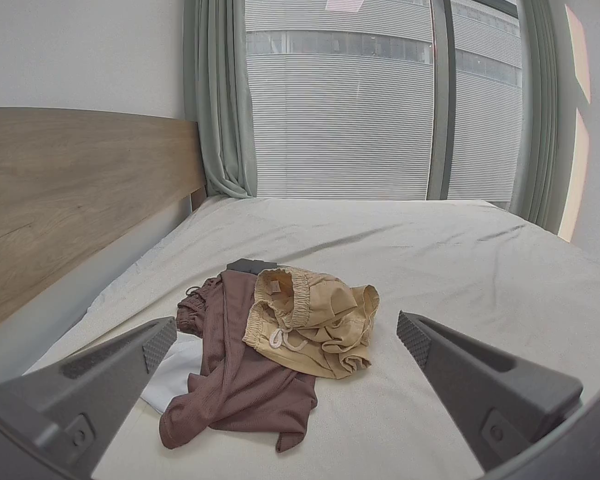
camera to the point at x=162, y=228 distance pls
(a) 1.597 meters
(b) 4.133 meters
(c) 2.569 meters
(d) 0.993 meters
(d) 0.993 meters
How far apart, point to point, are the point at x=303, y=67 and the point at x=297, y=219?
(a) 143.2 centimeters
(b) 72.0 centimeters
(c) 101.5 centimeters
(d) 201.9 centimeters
(c) 101.5 centimeters
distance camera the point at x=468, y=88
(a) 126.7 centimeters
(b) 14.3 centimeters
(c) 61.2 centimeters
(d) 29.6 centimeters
(a) 126.7 centimeters
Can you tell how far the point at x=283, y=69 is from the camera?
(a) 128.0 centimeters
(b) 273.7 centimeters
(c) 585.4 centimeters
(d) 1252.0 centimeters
(a) 128.0 centimeters
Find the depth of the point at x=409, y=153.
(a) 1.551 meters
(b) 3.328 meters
(a) 1.551 meters
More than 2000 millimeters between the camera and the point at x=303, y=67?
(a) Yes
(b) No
(b) No
